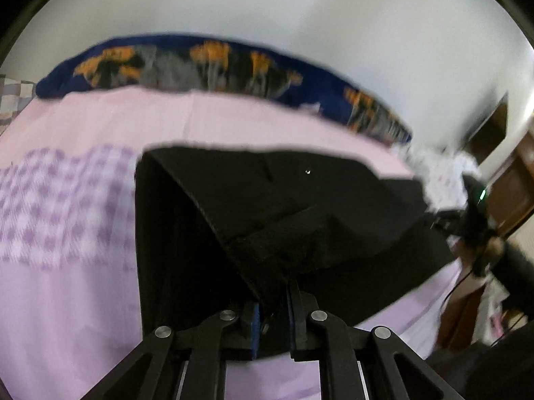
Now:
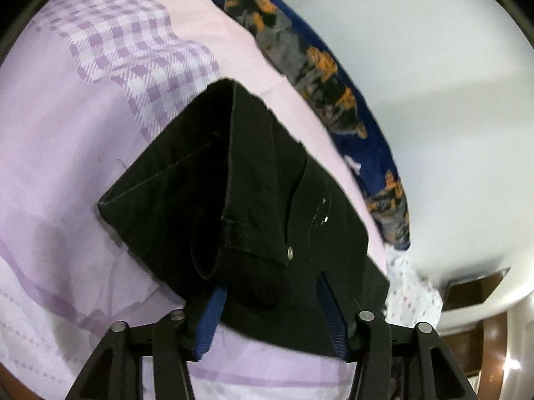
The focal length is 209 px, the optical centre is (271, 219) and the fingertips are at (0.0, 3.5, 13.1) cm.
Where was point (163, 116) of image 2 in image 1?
[127, 239]
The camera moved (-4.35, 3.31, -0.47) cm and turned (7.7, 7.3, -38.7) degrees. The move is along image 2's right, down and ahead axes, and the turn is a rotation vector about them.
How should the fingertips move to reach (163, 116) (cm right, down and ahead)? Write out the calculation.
Same point in image 1: (127, 239)
Lens distortion: too large to triangulate
Depth ≈ 13.8 cm
Right of the camera ≈ -8.7 cm
Down from the camera ≈ -8.4 cm
From the fingertips = (right, down, depth) − fingertips = (-8.7, -8.4, 13.8) − (0.0, 3.5, 13.1) = (-8.7, -11.9, 0.7) cm
Between the fingers? no
